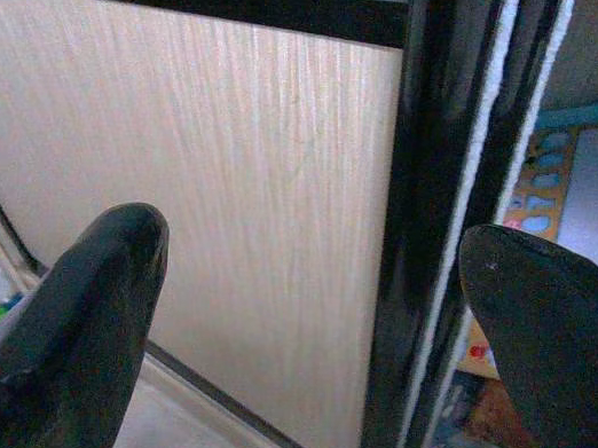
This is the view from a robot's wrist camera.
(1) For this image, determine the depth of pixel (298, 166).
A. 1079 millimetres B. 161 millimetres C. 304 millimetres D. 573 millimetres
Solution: C.
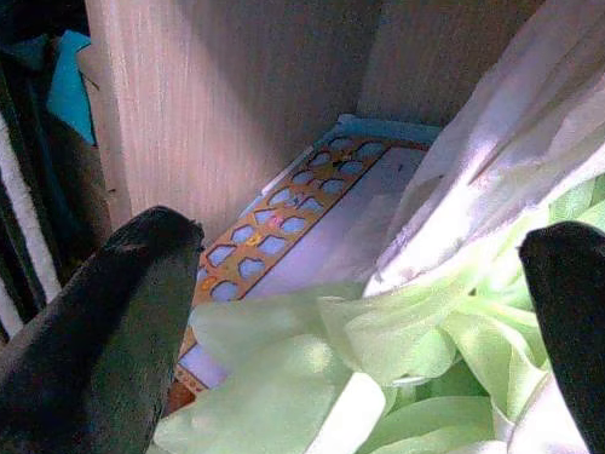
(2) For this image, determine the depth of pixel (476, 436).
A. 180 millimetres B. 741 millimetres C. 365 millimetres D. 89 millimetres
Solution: A.
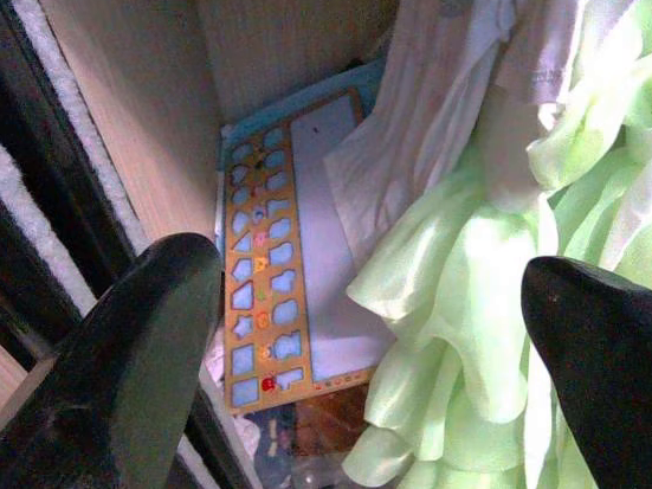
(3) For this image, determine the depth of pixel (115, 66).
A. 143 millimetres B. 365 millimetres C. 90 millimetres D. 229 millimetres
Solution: B.
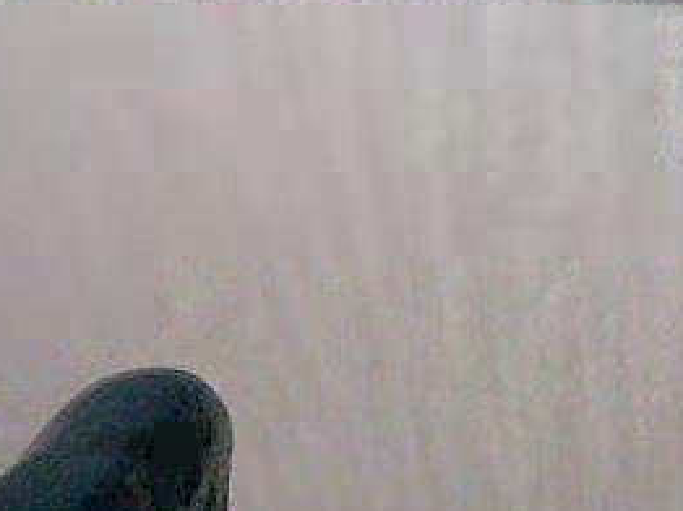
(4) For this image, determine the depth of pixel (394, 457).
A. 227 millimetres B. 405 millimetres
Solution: B.
